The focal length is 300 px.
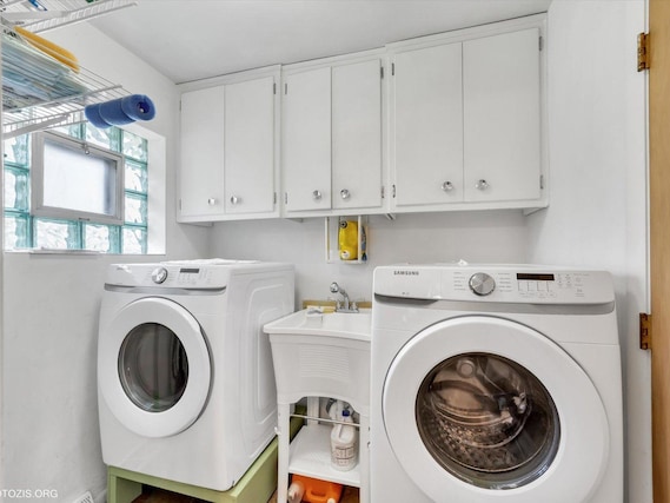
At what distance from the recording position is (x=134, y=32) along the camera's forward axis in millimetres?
1524

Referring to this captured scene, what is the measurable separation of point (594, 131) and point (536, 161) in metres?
0.36

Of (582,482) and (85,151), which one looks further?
(85,151)

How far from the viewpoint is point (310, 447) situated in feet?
5.09

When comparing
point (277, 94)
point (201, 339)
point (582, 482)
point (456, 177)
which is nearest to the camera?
point (582, 482)

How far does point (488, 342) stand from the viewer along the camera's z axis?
830mm

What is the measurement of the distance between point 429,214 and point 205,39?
4.98 ft

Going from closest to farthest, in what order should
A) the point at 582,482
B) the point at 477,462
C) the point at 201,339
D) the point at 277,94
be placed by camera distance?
1. the point at 582,482
2. the point at 477,462
3. the point at 201,339
4. the point at 277,94

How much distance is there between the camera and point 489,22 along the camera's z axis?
1422 millimetres

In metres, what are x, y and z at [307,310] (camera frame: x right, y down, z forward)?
(-0.15, 0.35, 1.79)

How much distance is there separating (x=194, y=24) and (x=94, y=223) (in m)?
1.11

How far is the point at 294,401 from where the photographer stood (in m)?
1.40

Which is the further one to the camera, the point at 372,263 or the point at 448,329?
the point at 372,263

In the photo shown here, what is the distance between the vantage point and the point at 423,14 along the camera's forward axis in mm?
1383

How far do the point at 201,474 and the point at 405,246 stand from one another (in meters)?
1.45

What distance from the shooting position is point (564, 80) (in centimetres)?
119

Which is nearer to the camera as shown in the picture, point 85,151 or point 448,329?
point 448,329

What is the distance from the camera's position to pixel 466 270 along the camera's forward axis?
0.90 meters

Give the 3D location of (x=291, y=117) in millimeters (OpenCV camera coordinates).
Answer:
(-247, -775, 1756)

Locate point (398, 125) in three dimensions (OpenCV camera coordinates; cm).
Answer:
(33, -65, 154)

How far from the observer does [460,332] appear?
2.79 feet

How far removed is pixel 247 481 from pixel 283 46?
2.09 meters

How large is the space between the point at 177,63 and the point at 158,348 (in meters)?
1.56
